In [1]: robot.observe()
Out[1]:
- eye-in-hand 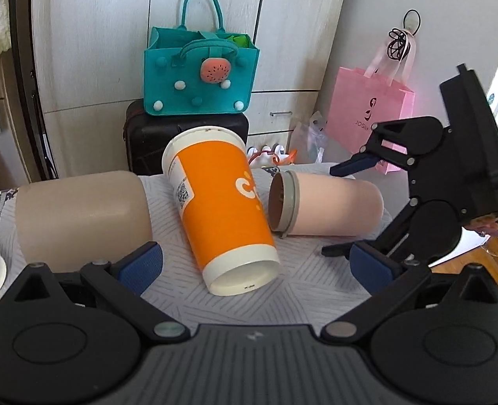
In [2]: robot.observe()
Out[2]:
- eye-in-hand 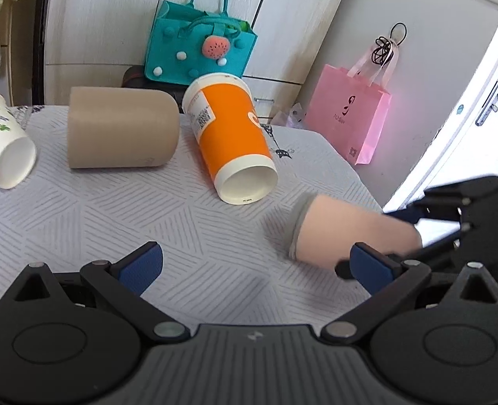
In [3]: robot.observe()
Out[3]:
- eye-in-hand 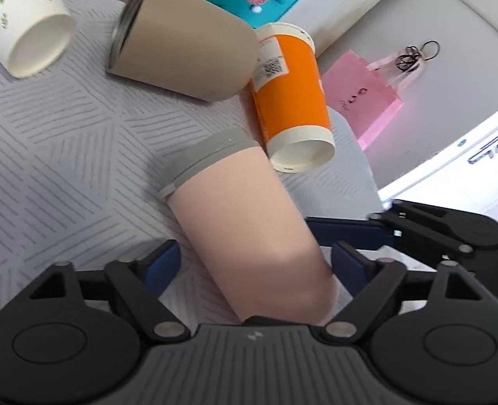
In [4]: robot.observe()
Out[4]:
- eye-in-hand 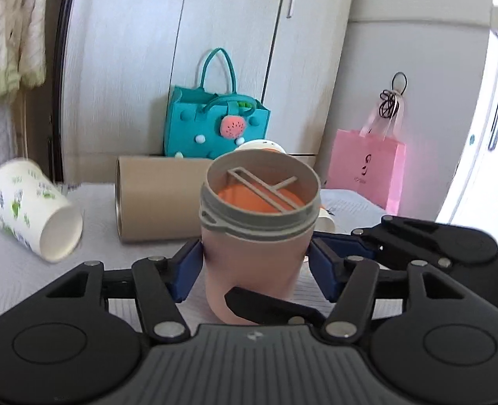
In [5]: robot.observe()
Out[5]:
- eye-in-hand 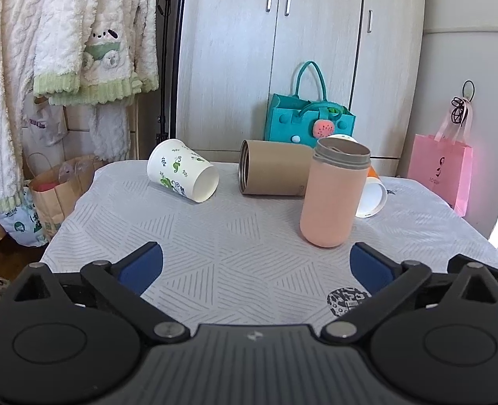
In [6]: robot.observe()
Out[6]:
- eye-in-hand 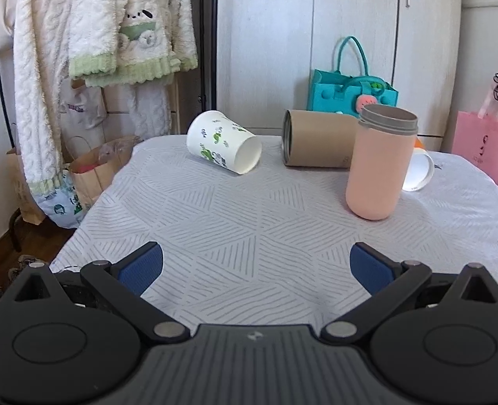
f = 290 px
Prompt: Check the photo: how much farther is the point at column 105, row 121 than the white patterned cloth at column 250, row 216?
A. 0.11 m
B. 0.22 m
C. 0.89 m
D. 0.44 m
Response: C

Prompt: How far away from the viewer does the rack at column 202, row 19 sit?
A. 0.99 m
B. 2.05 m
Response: A

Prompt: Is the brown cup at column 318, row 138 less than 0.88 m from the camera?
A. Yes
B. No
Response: A

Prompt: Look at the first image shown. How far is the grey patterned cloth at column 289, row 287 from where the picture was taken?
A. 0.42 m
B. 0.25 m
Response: B

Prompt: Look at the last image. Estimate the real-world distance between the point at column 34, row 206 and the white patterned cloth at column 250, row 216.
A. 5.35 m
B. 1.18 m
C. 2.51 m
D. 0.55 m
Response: B

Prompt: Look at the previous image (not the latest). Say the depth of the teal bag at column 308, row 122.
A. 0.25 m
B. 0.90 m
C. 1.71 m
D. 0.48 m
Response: B

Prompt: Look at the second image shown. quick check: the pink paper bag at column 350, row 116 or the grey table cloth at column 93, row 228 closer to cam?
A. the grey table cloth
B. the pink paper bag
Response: A

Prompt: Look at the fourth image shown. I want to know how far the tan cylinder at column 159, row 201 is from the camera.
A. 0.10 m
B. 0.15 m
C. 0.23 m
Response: C

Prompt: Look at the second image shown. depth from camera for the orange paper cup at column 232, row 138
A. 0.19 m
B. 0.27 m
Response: B

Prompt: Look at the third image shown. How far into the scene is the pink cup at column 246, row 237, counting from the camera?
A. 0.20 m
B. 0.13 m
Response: B

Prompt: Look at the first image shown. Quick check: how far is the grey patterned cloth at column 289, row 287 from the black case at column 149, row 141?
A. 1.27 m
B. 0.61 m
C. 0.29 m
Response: B

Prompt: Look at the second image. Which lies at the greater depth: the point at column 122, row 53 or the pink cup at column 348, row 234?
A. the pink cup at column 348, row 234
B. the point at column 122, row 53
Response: B

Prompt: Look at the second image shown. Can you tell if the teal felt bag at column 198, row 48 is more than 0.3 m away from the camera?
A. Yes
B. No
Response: A

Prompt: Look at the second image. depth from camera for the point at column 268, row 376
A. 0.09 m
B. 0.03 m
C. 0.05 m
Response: C

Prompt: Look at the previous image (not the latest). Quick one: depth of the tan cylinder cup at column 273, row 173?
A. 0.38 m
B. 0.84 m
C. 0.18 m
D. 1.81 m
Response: A

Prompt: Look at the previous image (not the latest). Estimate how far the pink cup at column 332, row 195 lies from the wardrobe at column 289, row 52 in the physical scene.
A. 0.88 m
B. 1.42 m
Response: A

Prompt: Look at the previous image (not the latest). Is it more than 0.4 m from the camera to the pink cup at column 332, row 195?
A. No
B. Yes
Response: A

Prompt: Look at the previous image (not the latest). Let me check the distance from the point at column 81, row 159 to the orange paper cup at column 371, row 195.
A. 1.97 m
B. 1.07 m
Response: B

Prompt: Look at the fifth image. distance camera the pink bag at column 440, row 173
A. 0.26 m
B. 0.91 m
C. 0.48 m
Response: B

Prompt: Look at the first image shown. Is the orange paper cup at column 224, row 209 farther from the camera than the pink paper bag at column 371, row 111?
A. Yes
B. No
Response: B

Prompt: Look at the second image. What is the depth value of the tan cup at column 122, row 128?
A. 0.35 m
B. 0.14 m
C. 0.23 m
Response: C

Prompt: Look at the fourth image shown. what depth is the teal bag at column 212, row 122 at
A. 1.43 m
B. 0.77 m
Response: B

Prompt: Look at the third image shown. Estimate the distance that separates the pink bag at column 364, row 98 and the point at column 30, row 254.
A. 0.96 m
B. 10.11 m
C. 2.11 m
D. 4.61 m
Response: A

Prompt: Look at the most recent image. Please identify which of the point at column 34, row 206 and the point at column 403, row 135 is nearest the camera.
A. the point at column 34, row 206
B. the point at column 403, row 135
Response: B

